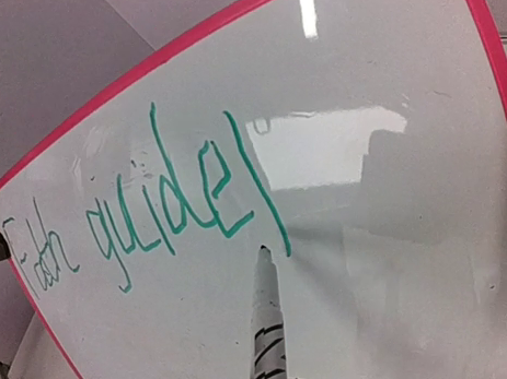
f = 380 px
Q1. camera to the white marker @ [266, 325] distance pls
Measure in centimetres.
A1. 11.1 cm

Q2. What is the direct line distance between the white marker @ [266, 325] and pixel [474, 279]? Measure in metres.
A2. 0.080 m

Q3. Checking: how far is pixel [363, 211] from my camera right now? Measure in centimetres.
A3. 13.3 cm

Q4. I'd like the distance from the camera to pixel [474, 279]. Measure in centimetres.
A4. 12.1 cm

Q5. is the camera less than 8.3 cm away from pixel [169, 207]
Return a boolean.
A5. false

